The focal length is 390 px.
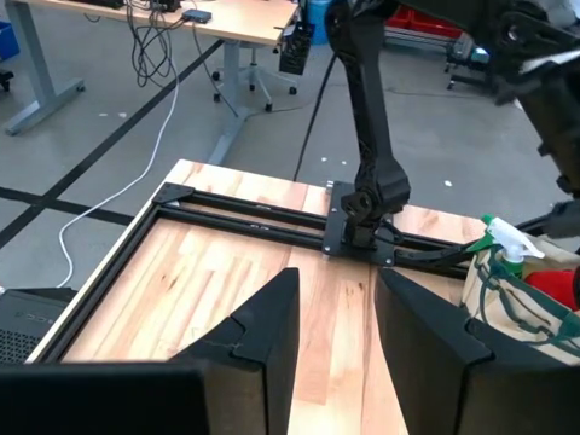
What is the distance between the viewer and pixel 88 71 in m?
3.05

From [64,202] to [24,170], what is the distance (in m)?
0.37

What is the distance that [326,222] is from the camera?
0.71 meters

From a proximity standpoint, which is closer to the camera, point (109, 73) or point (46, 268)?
point (46, 268)

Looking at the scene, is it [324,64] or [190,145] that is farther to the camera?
[324,64]

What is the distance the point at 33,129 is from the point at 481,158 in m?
2.91

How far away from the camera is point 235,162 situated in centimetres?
235.3

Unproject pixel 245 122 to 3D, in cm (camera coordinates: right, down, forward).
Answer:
(-30.2, -65.6, 272.6)

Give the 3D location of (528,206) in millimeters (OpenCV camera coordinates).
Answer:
(1469, -71, 2339)

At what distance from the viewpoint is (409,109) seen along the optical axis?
3175 mm

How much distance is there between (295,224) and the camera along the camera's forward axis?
730 mm

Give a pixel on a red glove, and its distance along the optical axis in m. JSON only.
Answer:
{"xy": [561, 288], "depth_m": 0.487}

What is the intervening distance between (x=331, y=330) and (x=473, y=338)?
0.53 meters

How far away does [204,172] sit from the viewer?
82.3 centimetres

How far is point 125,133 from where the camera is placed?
2461mm

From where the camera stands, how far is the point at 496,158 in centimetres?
273.2

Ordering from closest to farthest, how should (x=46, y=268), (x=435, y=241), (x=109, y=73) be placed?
(x=435, y=241)
(x=46, y=268)
(x=109, y=73)

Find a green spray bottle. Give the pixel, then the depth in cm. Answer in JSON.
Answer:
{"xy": [509, 233], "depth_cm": 52.8}

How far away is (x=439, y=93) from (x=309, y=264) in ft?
10.99
